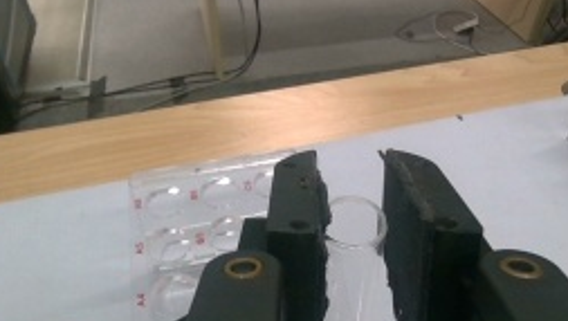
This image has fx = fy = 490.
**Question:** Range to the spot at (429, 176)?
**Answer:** approximately 9.7 centimeters

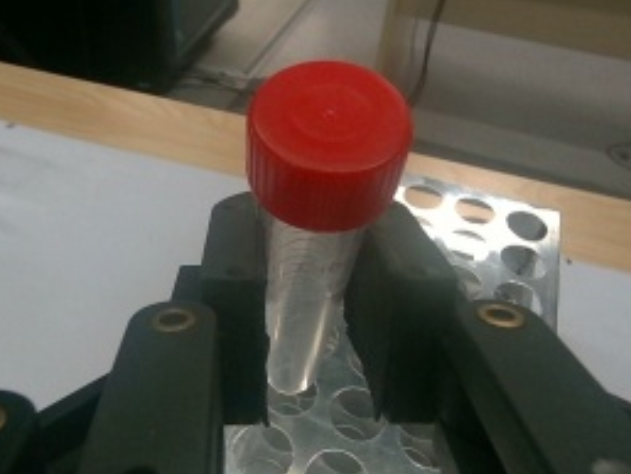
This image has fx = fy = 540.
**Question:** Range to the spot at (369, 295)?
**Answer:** approximately 8.8 centimeters

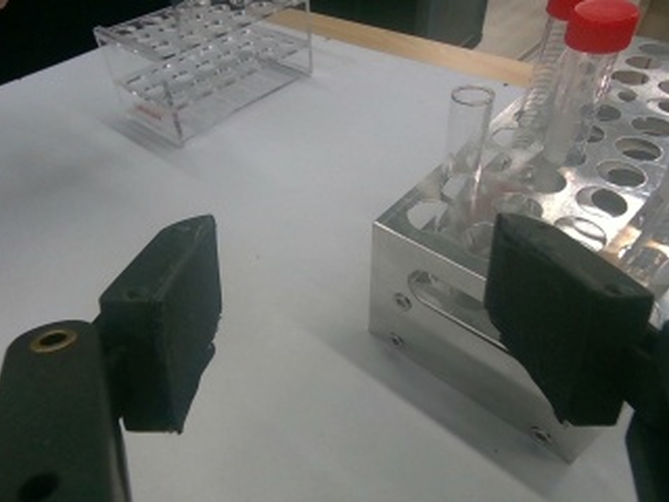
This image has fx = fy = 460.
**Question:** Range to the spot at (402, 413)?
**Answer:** approximately 19.9 centimeters

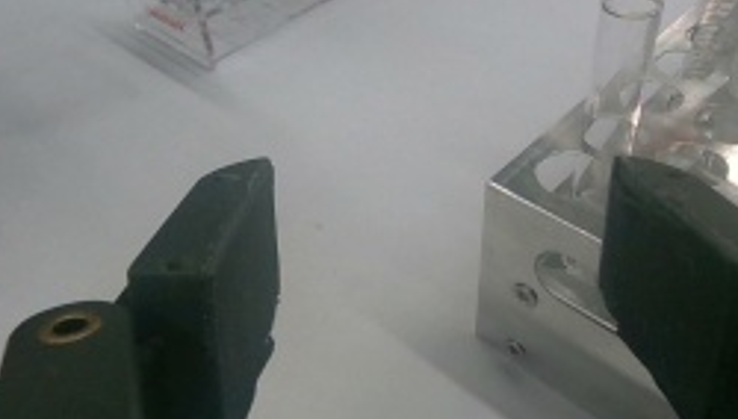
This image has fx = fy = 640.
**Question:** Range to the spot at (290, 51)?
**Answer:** approximately 36.6 centimeters

